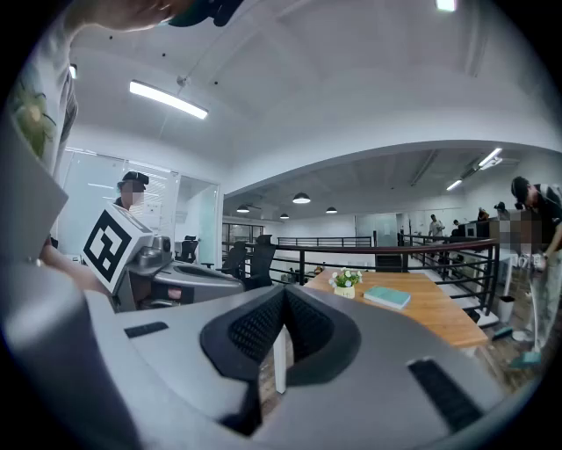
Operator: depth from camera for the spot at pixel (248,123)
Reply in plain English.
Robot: Measured from the camera, the spot at pixel (248,123) is 262 centimeters away.
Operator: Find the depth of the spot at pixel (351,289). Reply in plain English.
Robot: The depth at the spot at pixel (351,289) is 68 centimeters.
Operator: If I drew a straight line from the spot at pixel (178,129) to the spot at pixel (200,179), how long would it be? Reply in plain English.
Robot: The segment joining the spot at pixel (178,129) and the spot at pixel (200,179) has a length of 131 centimeters.
